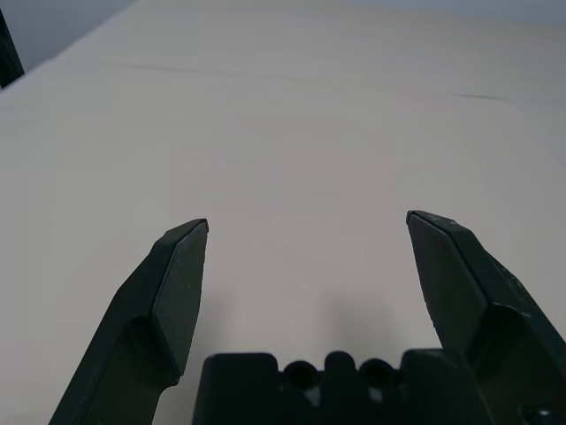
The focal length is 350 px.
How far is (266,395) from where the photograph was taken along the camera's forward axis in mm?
61

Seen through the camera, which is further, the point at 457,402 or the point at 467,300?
the point at 467,300

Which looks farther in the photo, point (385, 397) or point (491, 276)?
point (491, 276)

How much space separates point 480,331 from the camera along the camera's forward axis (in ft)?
0.258

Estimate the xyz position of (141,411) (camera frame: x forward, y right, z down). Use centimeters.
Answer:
(7.9, -3.3, 4.5)

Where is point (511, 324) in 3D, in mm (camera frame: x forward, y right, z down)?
(73, 48, 23)

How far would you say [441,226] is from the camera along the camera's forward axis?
101 mm

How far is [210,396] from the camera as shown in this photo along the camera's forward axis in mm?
61

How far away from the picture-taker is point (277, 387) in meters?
0.062

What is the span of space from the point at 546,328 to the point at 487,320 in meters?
0.011

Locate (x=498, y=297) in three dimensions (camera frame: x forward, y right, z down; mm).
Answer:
(76, 47, 18)

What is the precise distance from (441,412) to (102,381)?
0.061 m

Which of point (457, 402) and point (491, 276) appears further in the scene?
point (491, 276)

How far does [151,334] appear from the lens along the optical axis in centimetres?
8.1

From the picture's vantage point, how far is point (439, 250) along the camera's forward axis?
0.325ft

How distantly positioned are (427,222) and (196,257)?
0.074 meters

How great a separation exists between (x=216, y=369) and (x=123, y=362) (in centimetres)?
2.3

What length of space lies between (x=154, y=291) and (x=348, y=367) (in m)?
0.048

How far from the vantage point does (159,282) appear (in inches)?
3.40

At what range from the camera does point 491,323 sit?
0.077m

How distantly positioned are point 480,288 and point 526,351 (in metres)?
0.015
